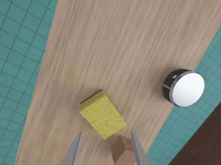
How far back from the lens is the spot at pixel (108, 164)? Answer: 31.0 cm
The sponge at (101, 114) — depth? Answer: 22.0 cm
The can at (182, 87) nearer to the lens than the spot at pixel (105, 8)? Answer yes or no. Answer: No
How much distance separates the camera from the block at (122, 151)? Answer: 24.8 cm
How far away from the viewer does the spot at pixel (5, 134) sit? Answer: 23.1 cm
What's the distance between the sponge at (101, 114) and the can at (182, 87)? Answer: 17.7 cm
